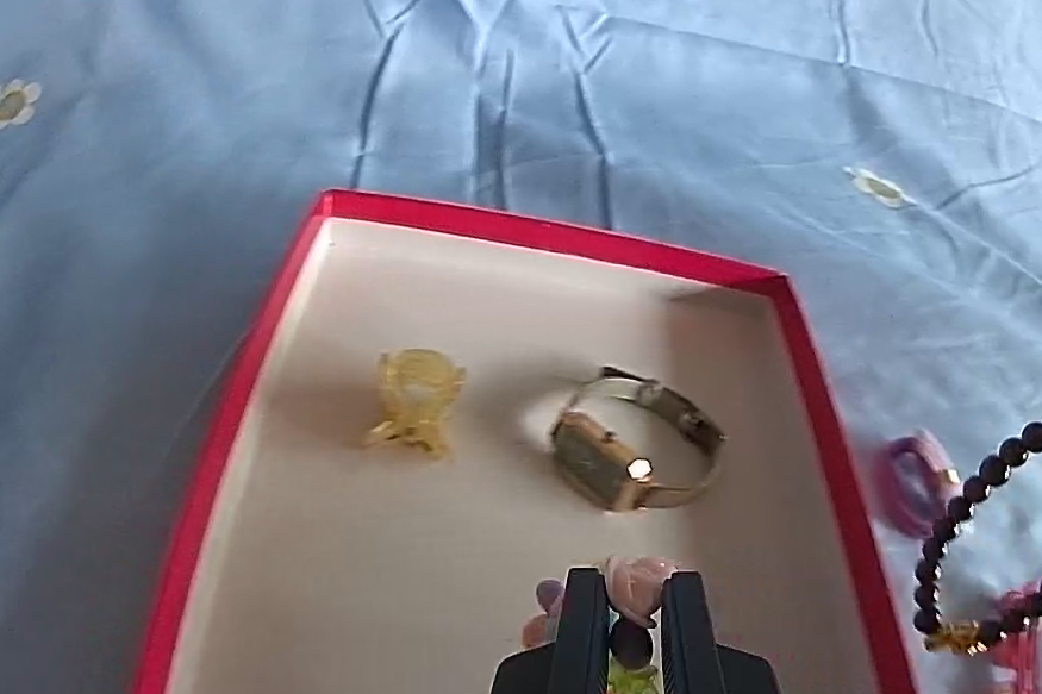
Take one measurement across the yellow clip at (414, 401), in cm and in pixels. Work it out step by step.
Actual size ≈ 3.3 cm
Edges: (405, 448), (426, 349)
Size in pixels = √((426 − 405)² + (448 − 349)²) = 101 px
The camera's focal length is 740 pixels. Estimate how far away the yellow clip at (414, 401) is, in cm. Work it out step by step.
Distance = focal length × actual size / size in pixels = 740 × 3.3 / 101 = 24.2 cm
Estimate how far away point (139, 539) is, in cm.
19.2
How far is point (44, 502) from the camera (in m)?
0.190
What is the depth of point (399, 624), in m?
0.200
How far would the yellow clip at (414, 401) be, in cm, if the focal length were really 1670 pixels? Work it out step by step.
Distance = focal length × actual size / size in pixels = 1670 × 3.3 / 101 = 54.6 cm
